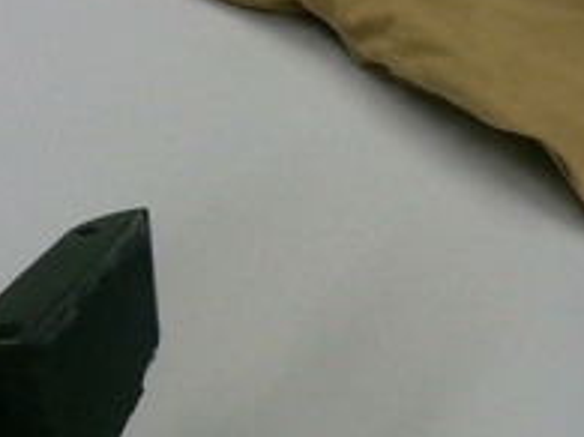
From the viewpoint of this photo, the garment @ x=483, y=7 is 32.4 cm away.
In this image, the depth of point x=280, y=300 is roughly 21.8 cm.
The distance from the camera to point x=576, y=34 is 31.9 cm.
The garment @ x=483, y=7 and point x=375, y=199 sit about 14.1 cm from each other.
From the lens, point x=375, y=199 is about 25.1 cm away.
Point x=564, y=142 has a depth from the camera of 26.3 cm.
